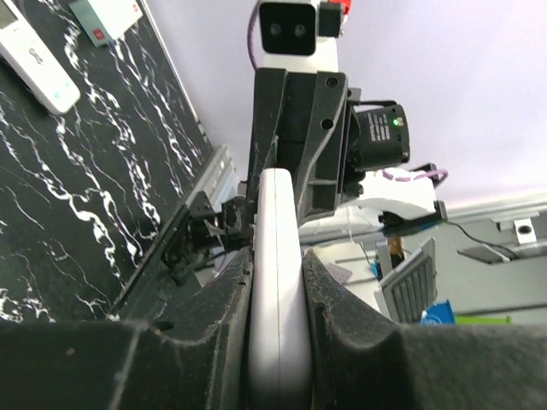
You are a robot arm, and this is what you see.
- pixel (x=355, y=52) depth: 0.710 meters
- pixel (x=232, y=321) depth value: 0.077 meters
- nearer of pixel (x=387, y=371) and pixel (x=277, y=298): Pixel (x=387, y=371)
